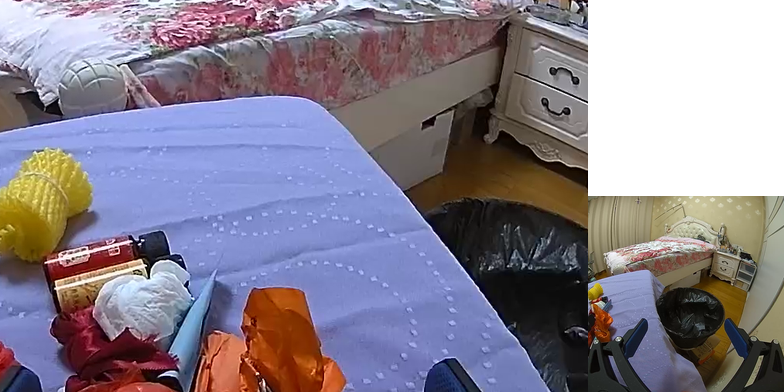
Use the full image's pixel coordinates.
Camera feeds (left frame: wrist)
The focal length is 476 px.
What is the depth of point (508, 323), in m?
0.431
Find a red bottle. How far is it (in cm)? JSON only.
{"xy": [90, 255], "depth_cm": 24.9}
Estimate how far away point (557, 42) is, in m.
1.301
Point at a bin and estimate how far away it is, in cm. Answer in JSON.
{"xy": [549, 299], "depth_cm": 40.5}
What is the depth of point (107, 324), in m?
0.202
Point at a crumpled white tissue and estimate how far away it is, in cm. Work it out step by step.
Location: (144, 303)
Endpoints: (99, 292), (189, 308)
Span in the image = sqrt((189 - 99)^2 + (308 - 292)^2) = 91 px
True span: about 4.1 cm
Depth = focal length * true span / span in the image = 476 * 4.1 / 91 = 21.4 cm
